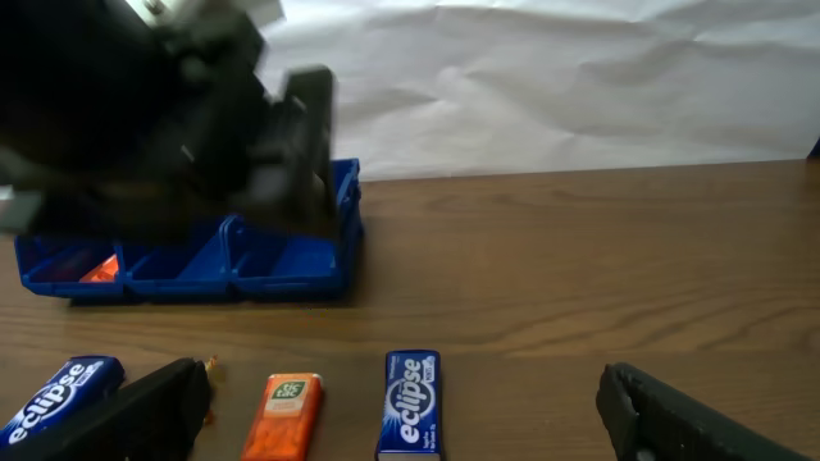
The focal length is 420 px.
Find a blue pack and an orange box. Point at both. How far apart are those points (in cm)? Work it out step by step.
Blue pack: at (411, 421), depth ≈ 24.3 cm
Orange box: at (277, 442), depth ≈ 25.2 cm
Offset in the image plane ≈ 8.3 cm
Depth offset = 25.2 − 24.3 = 0.9 cm
Total distance = √(offset in the image plane² + depth offset²) = √(8.3² + 0.9²) = 8.3 cm
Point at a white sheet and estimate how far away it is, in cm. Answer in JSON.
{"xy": [547, 85], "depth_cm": 54.0}
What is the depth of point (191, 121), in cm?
13.1
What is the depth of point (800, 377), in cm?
28.6
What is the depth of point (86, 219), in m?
0.185
